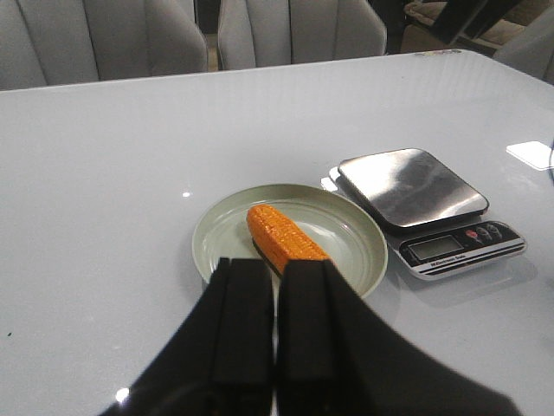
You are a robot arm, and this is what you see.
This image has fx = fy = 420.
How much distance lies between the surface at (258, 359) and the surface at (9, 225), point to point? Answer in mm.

502 millimetres

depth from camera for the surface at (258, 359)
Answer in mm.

78 millimetres

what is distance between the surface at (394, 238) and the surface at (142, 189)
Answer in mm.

318 millimetres

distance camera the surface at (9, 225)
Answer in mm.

481 millimetres

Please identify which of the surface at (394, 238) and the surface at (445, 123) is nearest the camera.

the surface at (394, 238)

